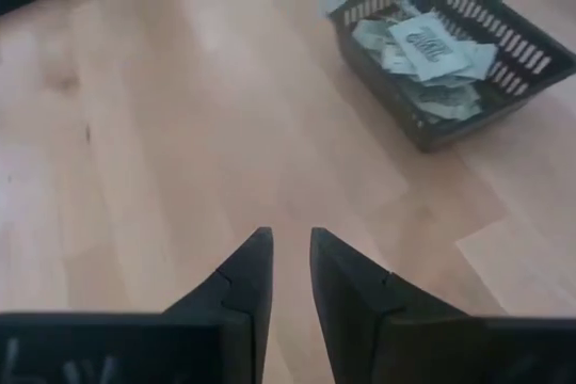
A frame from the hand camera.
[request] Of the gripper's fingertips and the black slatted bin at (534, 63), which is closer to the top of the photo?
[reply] The black slatted bin at (534, 63).
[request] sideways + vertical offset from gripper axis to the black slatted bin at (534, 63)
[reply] Right 19.3 cm and up 5.5 cm.
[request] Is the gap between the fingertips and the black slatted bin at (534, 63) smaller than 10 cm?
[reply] No.
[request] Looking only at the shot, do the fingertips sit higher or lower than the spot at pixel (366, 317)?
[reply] Higher.
